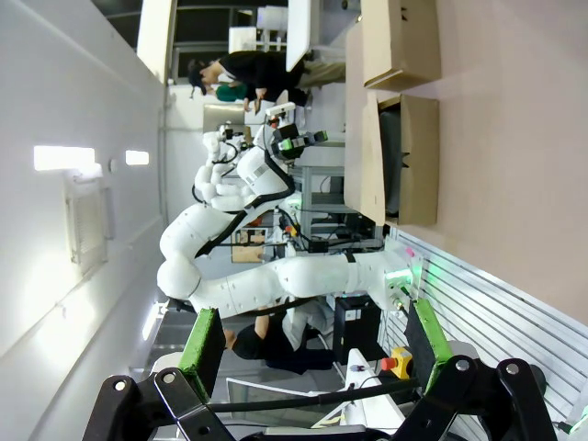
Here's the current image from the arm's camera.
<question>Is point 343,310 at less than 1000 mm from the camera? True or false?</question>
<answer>false</answer>
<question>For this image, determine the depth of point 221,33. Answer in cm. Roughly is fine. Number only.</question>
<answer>511</answer>
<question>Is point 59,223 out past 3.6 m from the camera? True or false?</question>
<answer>false</answer>
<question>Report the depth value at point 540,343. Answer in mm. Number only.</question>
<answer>470</answer>
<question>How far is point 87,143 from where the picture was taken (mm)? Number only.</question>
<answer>2672</answer>
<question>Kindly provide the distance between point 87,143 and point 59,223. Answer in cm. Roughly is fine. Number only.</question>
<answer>92</answer>
